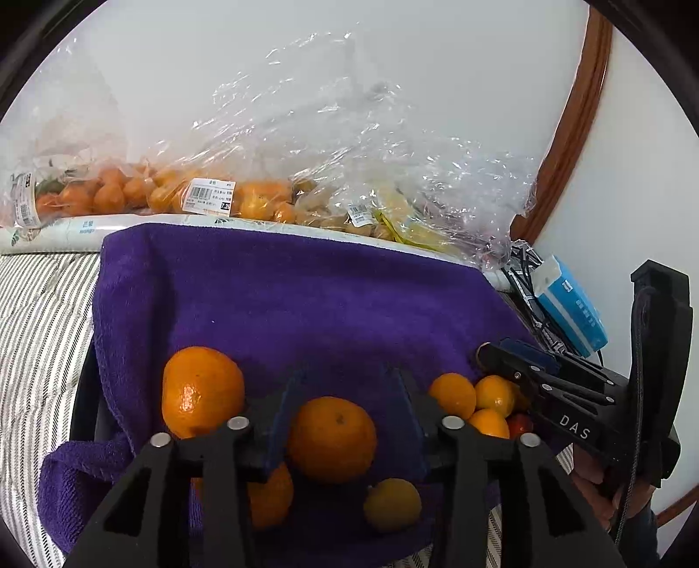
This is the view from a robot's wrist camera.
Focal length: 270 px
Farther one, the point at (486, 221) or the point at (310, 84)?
point at (486, 221)
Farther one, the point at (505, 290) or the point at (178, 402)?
point at (505, 290)
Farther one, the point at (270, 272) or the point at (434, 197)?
point at (434, 197)
